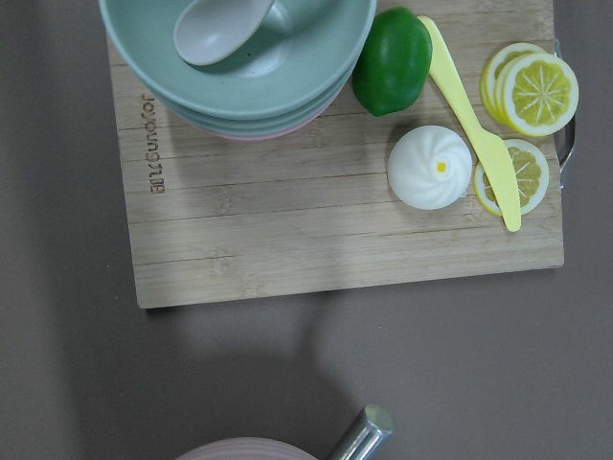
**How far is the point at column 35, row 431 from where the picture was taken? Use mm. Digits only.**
343

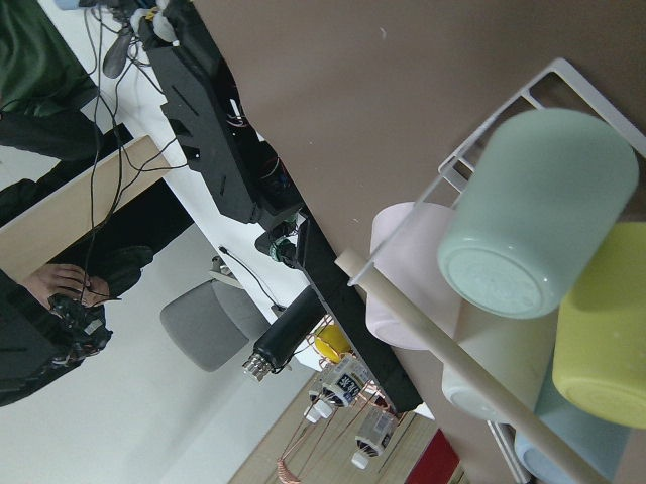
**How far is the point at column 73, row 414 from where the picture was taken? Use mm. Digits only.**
2167

